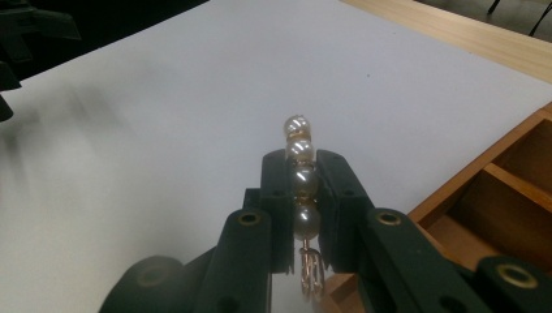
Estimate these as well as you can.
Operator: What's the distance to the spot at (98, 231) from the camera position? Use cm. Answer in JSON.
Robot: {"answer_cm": 23.8}
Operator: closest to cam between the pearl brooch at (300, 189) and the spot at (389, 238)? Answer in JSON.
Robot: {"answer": "spot at (389, 238)"}
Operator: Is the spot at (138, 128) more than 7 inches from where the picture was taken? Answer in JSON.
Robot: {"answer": true}
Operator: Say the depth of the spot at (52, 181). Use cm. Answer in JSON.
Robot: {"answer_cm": 28.2}
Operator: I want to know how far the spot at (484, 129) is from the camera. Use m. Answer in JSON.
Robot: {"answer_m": 0.244}
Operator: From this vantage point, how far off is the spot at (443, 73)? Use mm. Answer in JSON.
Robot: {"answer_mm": 295}
